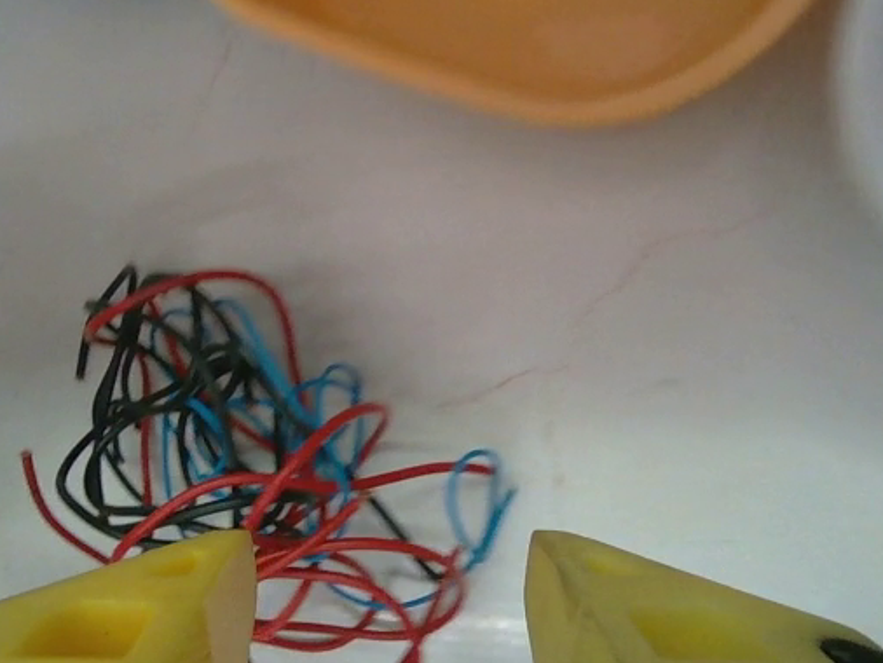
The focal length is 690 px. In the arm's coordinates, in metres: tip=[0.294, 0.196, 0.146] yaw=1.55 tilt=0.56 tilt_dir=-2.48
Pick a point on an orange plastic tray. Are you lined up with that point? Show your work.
Orange plastic tray: pixel (538, 11)
Going straight down, the gripper lands at: (544, 413)
Error right in the picture: about -0.003 m
Error up in the picture: about 0.121 m
Picture right, in the arm's axes = (cos(yaw), sin(yaw)) = (cos(1.55), sin(1.55)) = (0.021, 1.000)
Picture up, in the arm's axes = (-sin(yaw), cos(yaw)) = (-1.000, 0.021)
Move = error right * picture right + error up * picture up = -0.003 * (0.021, 1.000) + 0.121 * (-1.000, 0.021) = (-0.121, 0.000) m
New position = tip + move = (0.294, 0.196) + (-0.121, 0.000) = (0.173, 0.196) m
Distance to move = sqrt((-0.121)^2 + 0.000^2) = 0.121 m
Lined up (within 0.02 m)? 0.121 >= 0.02, so no
